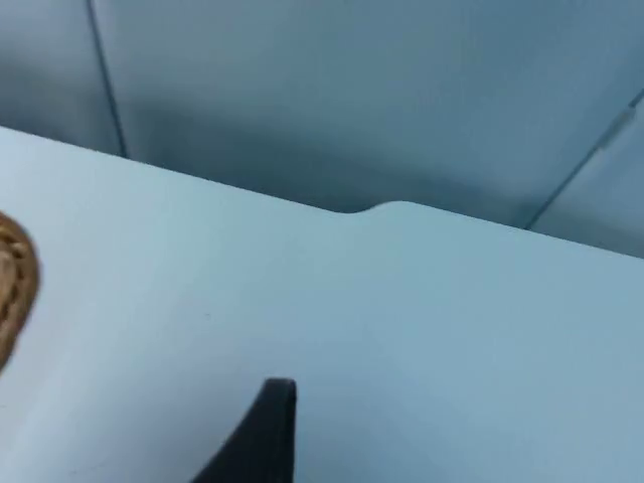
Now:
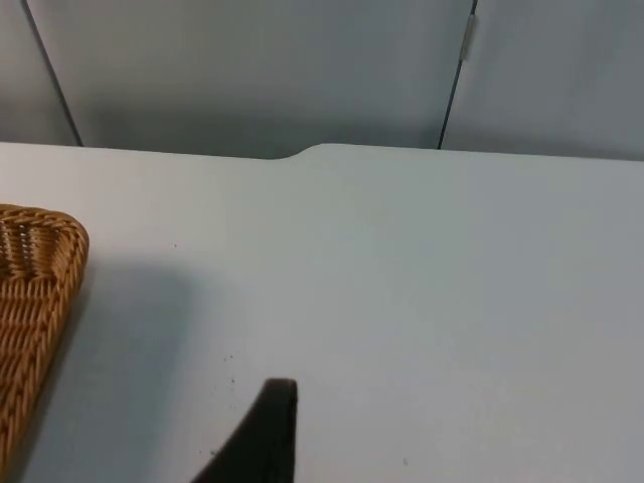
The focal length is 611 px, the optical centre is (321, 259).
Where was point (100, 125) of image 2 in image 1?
[148, 127]
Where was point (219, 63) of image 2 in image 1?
[300, 96]
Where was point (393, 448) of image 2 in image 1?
out of view
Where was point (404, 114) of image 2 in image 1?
[506, 184]
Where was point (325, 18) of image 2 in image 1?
[442, 76]
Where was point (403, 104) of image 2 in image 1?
[508, 174]
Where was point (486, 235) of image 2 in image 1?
[578, 361]
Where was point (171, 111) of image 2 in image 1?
[233, 130]
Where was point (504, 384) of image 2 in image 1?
out of view
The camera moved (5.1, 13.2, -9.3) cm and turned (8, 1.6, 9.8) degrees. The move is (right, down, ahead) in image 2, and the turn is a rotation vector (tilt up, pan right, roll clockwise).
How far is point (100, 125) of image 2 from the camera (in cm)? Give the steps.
Same point in image 1: (148, 127)
Lens distortion: small
Without the rotation = (148, 127) rotated by (-8, -1.6, -9.8) degrees = (120, 245)
Disparity in y = 245 - 125 = 120 px
Pixels from centre = 245 - 259 = -14 px
Depth = (focal length * move down - pixels from centre * move ahead) / disparity = (611 * 13.2 - (-14) * (-9.3)) / 120 = (8065.2 - 130.2) / 120 = 7935 / 120 = 66.1 cm
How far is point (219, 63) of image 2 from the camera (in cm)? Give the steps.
Same point in image 1: (300, 96)
Lens distortion: small
Without the rotation = (300, 96) rotated by (-8, -1.6, -9.8) degrees = (264, 191)
Disparity in y = 191 - 63 = 128 px
Pixels from centre = 191 - 259 = -68 px
Depth = (focal length * move down - pixels from centre * move ahead) / disparity = (611 * 13.2 - (-68) * (-9.3)) / 128 = (8065.2 - 632.4) / 128 = 7432.8 / 128 = 58.1 cm
